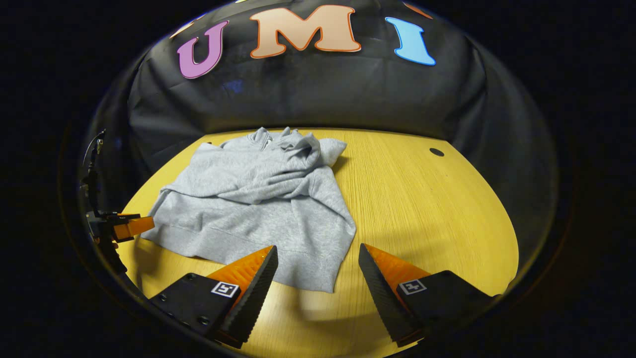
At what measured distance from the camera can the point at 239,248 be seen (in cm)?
18.5

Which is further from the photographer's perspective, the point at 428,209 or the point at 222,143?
the point at 222,143

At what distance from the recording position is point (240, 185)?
0.26 metres

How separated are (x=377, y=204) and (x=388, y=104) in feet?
1.37

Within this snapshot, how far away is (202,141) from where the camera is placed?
0.56 meters

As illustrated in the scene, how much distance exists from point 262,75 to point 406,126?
56.0 centimetres

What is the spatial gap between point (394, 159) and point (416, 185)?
0.11 meters

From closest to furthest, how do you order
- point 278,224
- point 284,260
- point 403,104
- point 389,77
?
1. point 284,260
2. point 278,224
3. point 389,77
4. point 403,104

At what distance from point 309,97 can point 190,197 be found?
1.587ft

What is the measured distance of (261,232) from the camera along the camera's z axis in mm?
212

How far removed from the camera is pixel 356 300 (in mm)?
137

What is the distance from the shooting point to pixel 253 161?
0.34 meters

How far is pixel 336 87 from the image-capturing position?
1.416ft

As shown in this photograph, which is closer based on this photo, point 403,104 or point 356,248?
point 356,248

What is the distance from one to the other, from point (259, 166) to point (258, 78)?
0.41 m

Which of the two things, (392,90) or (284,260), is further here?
(392,90)

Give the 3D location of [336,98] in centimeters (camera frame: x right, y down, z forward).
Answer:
(6.0, -31.9, 46.0)

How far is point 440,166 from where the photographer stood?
34.3cm

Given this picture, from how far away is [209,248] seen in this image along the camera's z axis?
0.562 ft

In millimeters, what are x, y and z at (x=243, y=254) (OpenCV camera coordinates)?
(-102, 110, 180)

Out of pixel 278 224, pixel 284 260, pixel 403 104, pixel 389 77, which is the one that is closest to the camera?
pixel 284 260

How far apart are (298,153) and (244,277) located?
0.23 meters

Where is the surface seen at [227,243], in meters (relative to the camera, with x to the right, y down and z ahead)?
(-0.131, 0.098, 0.185)
